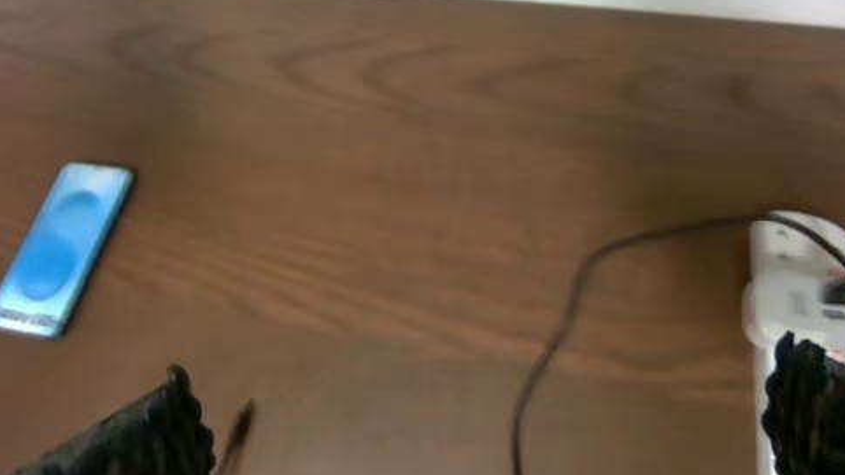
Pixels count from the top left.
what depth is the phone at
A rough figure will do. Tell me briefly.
47 centimeters or so.

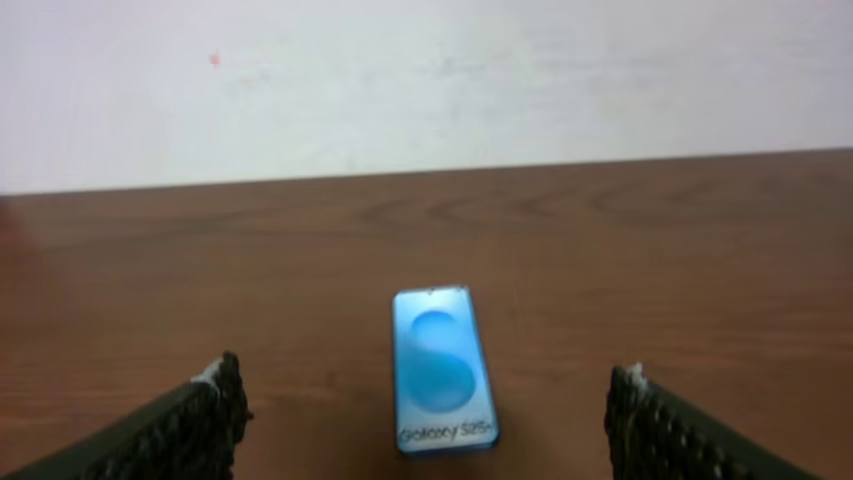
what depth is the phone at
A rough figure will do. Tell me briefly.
33 centimeters or so.

